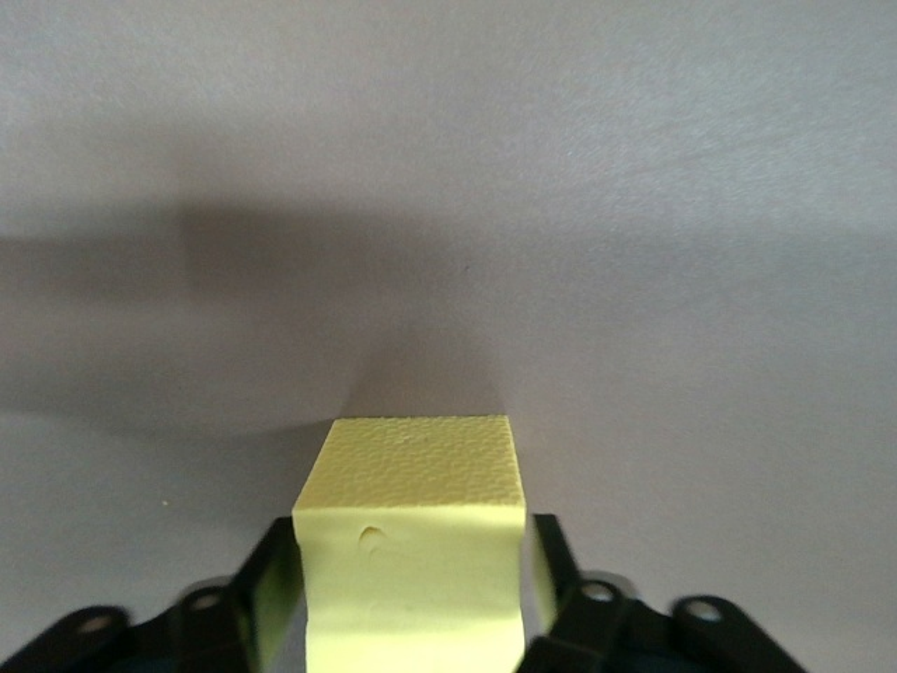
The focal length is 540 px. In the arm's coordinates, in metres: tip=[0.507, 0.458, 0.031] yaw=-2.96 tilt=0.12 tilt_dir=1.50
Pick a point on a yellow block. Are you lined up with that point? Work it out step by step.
Yellow block: at (411, 540)
Where the gripper would land: (416, 536)
Offset right in the picture ≈ 0.002 m
Offset up in the picture ≈ 0.016 m
Picture right, in the arm's axes = (cos(yaw), sin(yaw)) = (cos(-2.96), sin(-2.96)) = (-0.984, -0.181)
Picture up, in the arm's axes = (-sin(yaw), cos(yaw)) = (0.181, -0.984)
Move = offset right × picture right + offset up × picture up = 0.002 × (-0.984, -0.181) + 0.016 × (0.181, -0.984) = (0.001, -0.016) m
Target = tip + move = (0.507, 0.458) + (0.001, -0.016) = (0.508, 0.442) m
Length of the move = √(0.001² + (-0.016)²) = 0.016 m
Lined up (within 0.02 m)? 0.016 < 0.02, so yes
